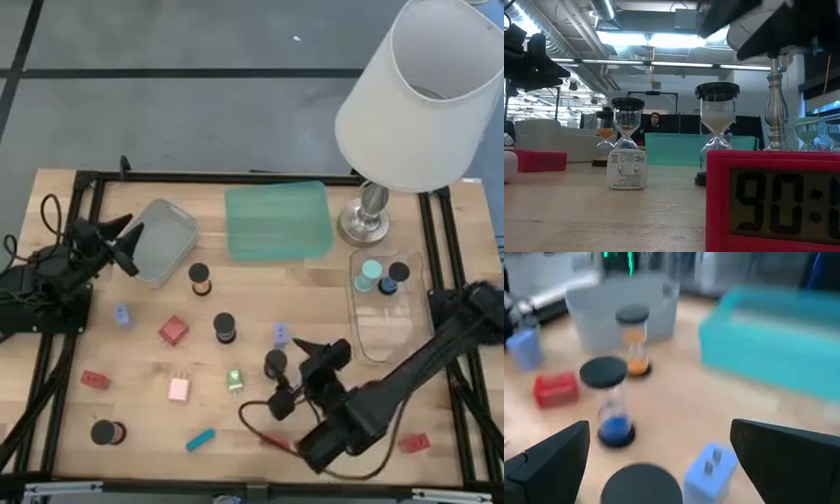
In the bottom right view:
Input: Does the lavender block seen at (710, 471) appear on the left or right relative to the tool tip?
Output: right
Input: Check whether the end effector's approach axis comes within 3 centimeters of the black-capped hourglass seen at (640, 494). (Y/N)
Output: N
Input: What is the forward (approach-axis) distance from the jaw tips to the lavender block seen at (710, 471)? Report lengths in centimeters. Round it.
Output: 7 centimeters
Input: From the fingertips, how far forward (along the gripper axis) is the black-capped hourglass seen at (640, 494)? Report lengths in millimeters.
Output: 15 millimeters
